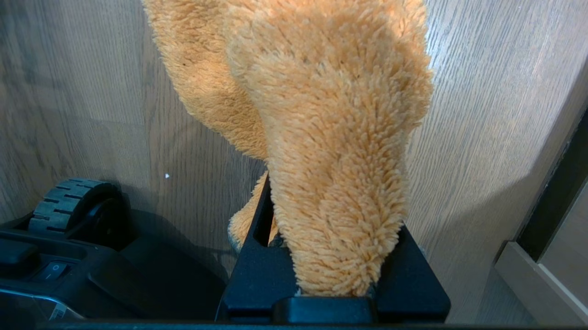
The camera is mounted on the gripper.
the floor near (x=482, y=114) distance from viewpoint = 431mm
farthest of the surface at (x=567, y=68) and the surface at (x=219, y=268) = the surface at (x=219, y=268)
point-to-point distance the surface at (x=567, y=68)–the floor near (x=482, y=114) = 122mm
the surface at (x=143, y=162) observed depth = 486mm
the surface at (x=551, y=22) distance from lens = 385mm
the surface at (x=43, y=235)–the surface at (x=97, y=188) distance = 103mm
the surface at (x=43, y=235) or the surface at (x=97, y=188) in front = the surface at (x=43, y=235)
